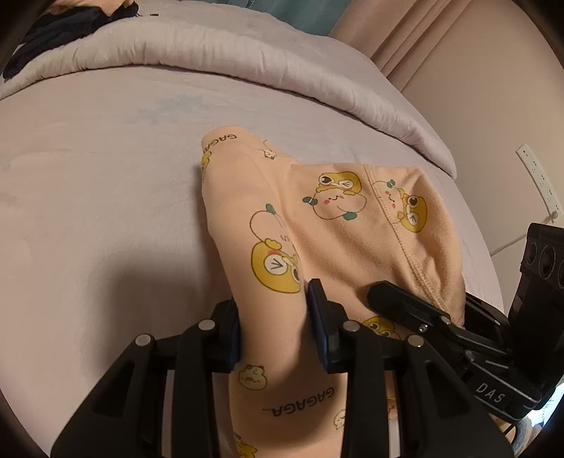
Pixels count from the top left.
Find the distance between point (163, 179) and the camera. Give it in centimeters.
15.1 centimeters
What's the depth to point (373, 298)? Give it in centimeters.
10.7 centimeters
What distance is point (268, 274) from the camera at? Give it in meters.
0.093 meters
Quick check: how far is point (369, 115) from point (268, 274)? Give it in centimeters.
44.9 centimeters
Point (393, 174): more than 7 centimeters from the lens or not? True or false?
True
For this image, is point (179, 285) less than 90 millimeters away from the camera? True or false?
False
